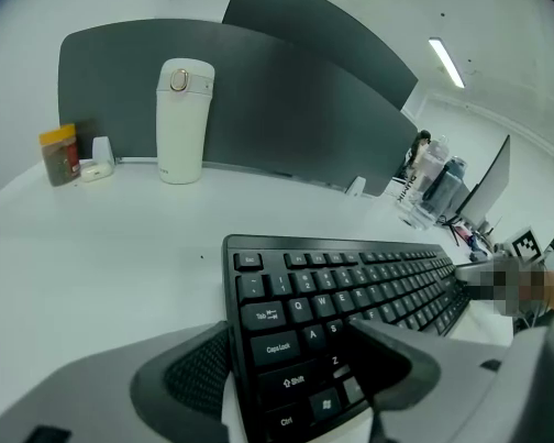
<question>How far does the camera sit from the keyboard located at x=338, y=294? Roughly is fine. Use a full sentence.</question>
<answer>Judging by eye, the keyboard located at x=338, y=294 is 11 cm from the camera.</answer>
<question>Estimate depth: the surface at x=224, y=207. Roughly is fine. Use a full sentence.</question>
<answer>From where the picture was taken, the surface at x=224, y=207 is about 23 cm away.</answer>
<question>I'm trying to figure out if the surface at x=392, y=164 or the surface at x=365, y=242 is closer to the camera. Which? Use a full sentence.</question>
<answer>From the camera's viewpoint, the closer of the surface at x=392, y=164 and the surface at x=365, y=242 is the surface at x=365, y=242.</answer>
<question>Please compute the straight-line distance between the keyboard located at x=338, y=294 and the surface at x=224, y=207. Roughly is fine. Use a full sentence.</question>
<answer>The real-world distance between the keyboard located at x=338, y=294 and the surface at x=224, y=207 is approximately 18 cm.</answer>
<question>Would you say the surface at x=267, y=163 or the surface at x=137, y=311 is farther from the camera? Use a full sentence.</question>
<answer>From the camera's viewpoint, the farther of the surface at x=267, y=163 and the surface at x=137, y=311 is the surface at x=267, y=163.</answer>
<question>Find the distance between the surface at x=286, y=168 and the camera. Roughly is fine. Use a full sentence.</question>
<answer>Seen from the camera, the surface at x=286, y=168 lies at a depth of 36 cm.</answer>
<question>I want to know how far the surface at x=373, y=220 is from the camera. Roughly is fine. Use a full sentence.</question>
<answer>The surface at x=373, y=220 lies at roughly 35 cm from the camera.</answer>
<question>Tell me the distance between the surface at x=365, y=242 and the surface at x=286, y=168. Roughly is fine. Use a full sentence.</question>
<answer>distance from the surface at x=365, y=242 to the surface at x=286, y=168 is roughly 26 cm</answer>
